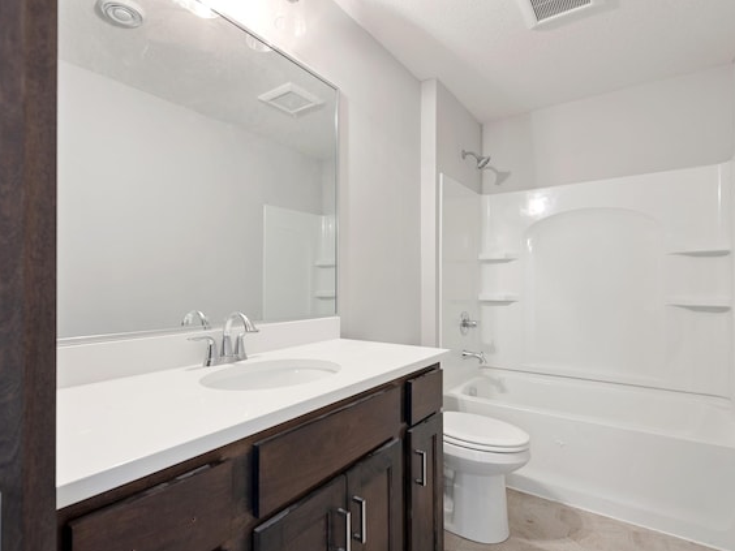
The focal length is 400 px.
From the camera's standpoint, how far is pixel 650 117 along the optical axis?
8.68 feet

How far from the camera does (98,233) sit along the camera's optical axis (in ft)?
3.36

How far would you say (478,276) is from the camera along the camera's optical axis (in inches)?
124

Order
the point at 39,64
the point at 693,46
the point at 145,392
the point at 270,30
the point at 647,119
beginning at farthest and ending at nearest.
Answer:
the point at 647,119 → the point at 693,46 → the point at 270,30 → the point at 145,392 → the point at 39,64

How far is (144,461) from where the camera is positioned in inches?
22.7

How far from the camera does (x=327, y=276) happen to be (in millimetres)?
1761

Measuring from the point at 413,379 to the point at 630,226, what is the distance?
2.25 metres

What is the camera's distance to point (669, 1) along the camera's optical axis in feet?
6.06

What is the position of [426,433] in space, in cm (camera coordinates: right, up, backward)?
(20, -53, -135)

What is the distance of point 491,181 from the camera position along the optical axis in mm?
3230

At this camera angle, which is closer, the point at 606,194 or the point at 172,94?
the point at 172,94

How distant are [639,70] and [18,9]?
10.0ft

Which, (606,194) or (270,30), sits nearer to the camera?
(270,30)

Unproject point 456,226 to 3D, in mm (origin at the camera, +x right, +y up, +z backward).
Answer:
(604, 335, -2742)

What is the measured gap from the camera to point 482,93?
273cm

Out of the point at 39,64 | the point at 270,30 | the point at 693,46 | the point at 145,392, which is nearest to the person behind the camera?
the point at 39,64

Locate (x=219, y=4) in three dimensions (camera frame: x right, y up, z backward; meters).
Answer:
(-0.49, 0.89, -1.32)

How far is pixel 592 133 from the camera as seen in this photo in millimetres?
2833

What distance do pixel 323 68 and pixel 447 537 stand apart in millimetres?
2190

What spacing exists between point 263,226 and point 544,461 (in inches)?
78.1

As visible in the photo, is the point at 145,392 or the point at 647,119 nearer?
the point at 145,392

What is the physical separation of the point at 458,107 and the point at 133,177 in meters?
2.33

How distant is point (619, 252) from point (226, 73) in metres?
2.64
